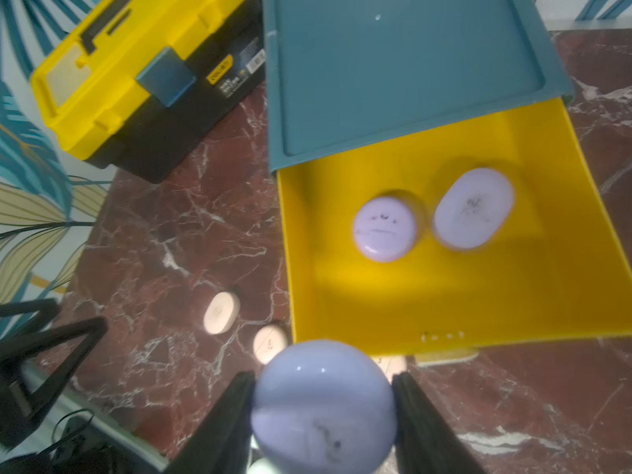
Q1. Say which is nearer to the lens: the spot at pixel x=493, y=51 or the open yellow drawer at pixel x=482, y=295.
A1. The spot at pixel x=493, y=51.

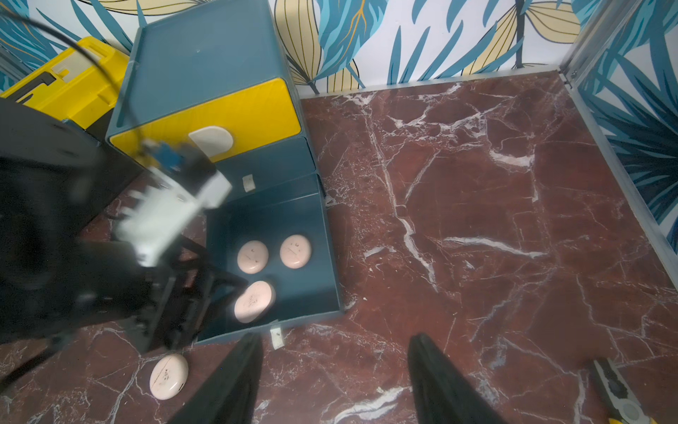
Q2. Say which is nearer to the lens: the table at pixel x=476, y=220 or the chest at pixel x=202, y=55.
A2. The chest.

